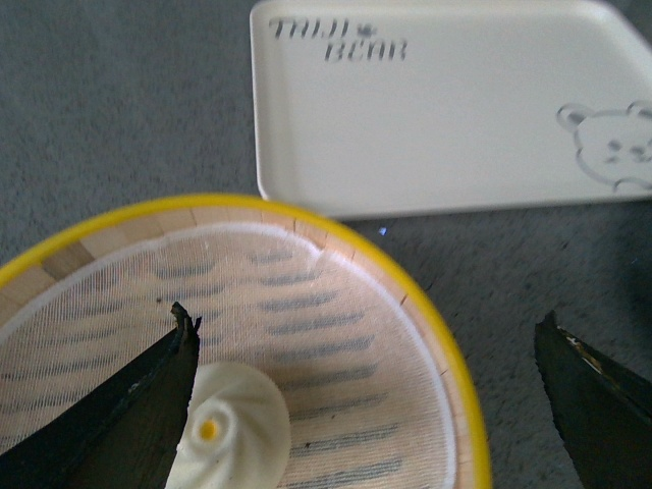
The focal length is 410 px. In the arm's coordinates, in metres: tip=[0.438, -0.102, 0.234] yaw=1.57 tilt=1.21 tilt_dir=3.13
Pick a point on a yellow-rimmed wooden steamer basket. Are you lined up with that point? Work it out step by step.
Yellow-rimmed wooden steamer basket: at (300, 301)
Where the gripper would land, going straight down: (335, 442)
Error right in the picture ≈ -0.018 m
Error up in the picture ≈ 0.066 m
Picture right, in the arm's axes = (cos(yaw), sin(yaw)) = (cos(1.57), sin(1.57)) = (0.001, 1.000)
Picture up, in the arm's axes = (-sin(yaw), cos(yaw)) = (-1.000, 0.001)
Move = error right × picture right + error up × picture up = -0.018 × (0.001, 1.000) + 0.066 × (-1.000, 0.001) = (-0.066, -0.018) m
Target = tip + move = (0.438, -0.102) + (-0.066, -0.018) = (0.372, -0.120) m
Length of the move = √((-0.066)² + (-0.018)²) = 0.068 m
Lined up (within 0.02 m)? 0.068 ≥ 0.02, so no
